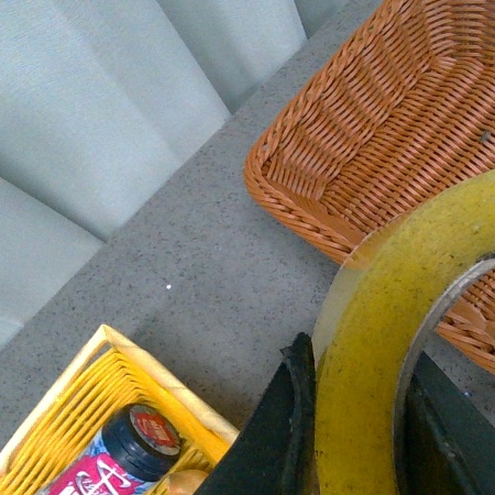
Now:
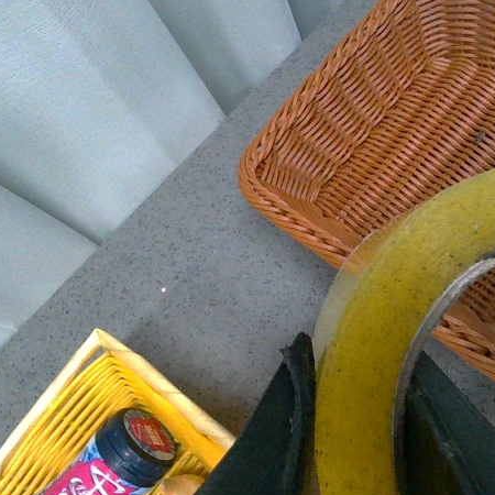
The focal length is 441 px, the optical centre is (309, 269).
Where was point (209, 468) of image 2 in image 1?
[213, 464]
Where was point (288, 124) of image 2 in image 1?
[294, 123]
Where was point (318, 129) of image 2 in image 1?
[324, 127]
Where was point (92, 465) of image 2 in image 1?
[99, 459]
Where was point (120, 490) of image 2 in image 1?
[126, 484]
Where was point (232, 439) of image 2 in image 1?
[235, 436]
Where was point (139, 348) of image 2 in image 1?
[144, 344]
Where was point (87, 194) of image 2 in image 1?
[93, 191]
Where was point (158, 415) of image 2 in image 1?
[164, 410]
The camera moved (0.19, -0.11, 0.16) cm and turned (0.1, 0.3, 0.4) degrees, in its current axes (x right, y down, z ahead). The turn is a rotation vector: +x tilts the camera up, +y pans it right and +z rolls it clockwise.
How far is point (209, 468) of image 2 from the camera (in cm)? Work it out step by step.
Same point in image 1: (213, 464)
Lens distortion: small
With the camera's turn undone = (213, 464) rotated by (-0.1, -0.3, -0.4) degrees = (212, 466)
Shift in x = 212 - 209 = 3 px, too small to triangulate
Depth ≈ 26.3 cm
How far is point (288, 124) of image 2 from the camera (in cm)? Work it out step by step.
Same point in image 1: (294, 123)
Lens distortion: small
With the camera's turn undone = (294, 123) rotated by (-0.1, -0.3, -0.4) degrees = (291, 124)
Shift in x = 291 - 288 = 3 px, too small to triangulate
Depth ≈ 29.8 cm
